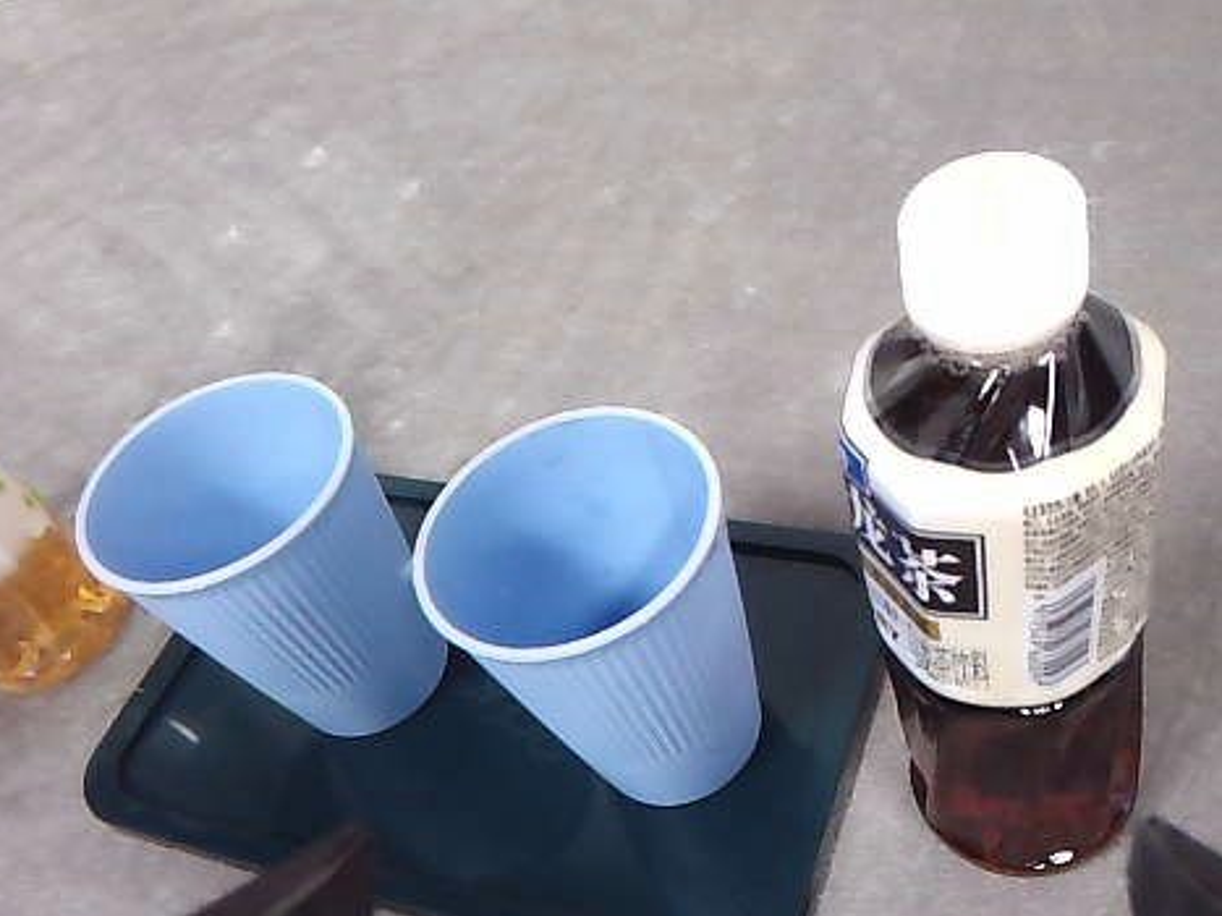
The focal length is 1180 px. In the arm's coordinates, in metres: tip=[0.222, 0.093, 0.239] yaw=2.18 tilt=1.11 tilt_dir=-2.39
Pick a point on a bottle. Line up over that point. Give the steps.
Bottle: pixel (1000, 417)
Spot straight below the gripper: below the picture
Gap right in the picture ~ 0.035 m
Gap up in the picture ~ 0.097 m
Picture right, in the arm's axes = (cos(yaw), sin(yaw)) = (cos(2.18), sin(2.18)) = (-0.572, 0.820)
Picture up, in the arm's axes = (-sin(yaw), cos(yaw)) = (-0.820, -0.572)
Move = gap right * picture right + gap up * picture up = 0.035 * (-0.572, 0.820) + 0.097 * (-0.820, -0.572) = (-0.100, -0.027) m
Goal = tip + move = (0.222, 0.093) + (-0.100, -0.027) = (0.122, 0.066) m
Length of the move = sqrt((-0.100)**2 + (-0.027)**2) = 0.104 m
Lined up before the move (within 0.02 m)? 0.104 >= 0.02, so no
